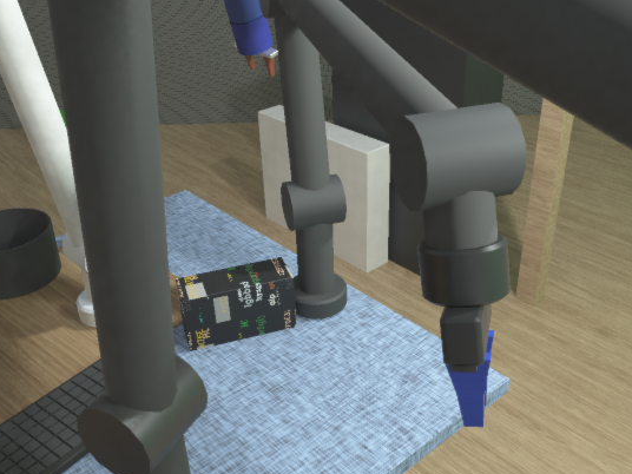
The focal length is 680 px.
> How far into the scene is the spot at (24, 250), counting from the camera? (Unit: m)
1.150
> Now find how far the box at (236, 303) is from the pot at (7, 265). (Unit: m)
0.425
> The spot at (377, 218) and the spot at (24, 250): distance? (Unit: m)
1.471
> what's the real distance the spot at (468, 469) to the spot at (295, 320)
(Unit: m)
0.881
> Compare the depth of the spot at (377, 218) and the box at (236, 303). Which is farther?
spot at (377, 218)
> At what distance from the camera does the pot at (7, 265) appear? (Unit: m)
1.144
